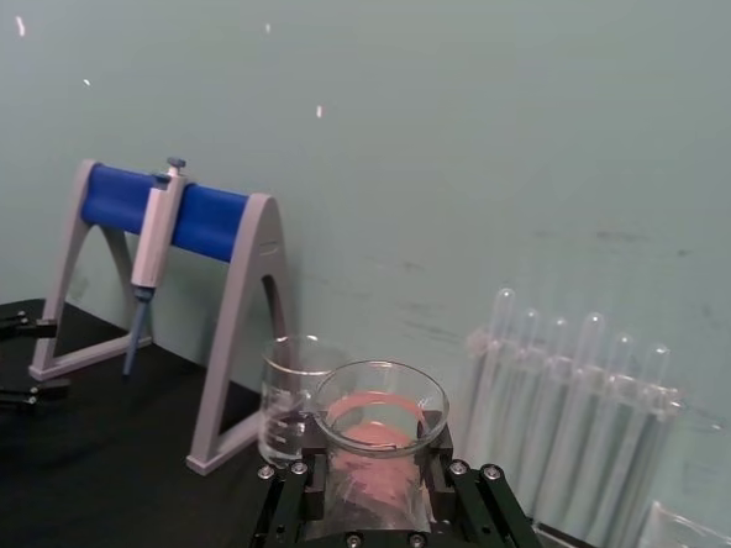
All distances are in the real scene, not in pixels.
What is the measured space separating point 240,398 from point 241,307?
200 mm

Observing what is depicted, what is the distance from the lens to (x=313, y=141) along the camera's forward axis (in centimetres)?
52.6

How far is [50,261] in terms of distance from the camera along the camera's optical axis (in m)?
0.84

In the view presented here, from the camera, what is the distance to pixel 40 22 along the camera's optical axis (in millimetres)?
731

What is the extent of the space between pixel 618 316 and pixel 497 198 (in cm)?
14.2

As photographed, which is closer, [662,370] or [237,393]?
[662,370]

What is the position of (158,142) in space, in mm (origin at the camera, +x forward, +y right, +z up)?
(648, -280, 178)

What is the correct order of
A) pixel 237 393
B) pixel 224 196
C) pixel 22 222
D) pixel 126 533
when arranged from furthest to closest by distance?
pixel 22 222
pixel 237 393
pixel 224 196
pixel 126 533

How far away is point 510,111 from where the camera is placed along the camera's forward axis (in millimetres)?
419

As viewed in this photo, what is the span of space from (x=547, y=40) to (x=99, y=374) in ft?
2.07

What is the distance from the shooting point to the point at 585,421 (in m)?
0.43

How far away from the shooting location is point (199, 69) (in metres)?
0.59

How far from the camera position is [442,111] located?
448 mm

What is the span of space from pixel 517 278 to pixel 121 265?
519 mm

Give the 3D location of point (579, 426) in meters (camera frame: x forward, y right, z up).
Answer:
(0.432, 0.190, -0.135)

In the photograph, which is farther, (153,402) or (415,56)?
(153,402)

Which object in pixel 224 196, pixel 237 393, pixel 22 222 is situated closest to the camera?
pixel 224 196

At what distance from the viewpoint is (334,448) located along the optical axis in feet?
0.47

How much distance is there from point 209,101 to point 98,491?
0.44 metres

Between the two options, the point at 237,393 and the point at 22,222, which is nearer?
the point at 237,393

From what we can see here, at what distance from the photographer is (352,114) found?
495 mm

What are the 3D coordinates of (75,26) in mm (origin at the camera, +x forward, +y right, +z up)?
(692, -421, 361)

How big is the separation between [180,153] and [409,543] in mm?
625
